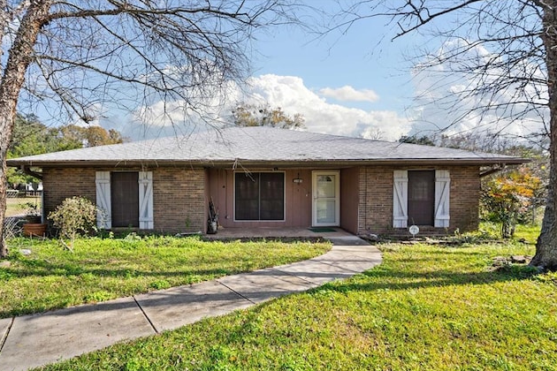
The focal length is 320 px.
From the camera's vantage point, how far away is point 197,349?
293 centimetres

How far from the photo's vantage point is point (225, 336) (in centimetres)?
317

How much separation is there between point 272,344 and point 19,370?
6.88 feet

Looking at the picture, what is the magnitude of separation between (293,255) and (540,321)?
13.4ft

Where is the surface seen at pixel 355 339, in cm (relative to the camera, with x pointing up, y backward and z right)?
(-151, -315, 76)

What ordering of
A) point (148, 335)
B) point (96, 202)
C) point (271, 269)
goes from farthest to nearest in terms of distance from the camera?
1. point (96, 202)
2. point (271, 269)
3. point (148, 335)

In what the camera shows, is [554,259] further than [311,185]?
No

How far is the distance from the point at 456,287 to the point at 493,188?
271 inches

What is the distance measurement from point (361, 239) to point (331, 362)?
637cm

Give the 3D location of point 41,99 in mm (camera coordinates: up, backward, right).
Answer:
(1339, -4989, -3673)

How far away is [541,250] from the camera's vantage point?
5.50 m

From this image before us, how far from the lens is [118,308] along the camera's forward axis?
3.87 m

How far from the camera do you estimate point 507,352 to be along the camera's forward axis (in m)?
3.00

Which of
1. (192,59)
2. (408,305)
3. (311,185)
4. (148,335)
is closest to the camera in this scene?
(148,335)

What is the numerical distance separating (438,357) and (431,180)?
300 inches

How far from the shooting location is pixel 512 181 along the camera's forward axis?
33.4 feet

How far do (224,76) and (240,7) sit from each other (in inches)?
37.9

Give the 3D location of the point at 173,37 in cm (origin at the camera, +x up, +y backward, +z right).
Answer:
(208, -453, -147)

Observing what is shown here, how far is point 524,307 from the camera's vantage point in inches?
158

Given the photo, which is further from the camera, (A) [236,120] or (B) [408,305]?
(A) [236,120]

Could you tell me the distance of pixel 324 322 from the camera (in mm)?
3486

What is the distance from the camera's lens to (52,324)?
3438mm

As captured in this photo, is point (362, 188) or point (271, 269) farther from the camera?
point (362, 188)
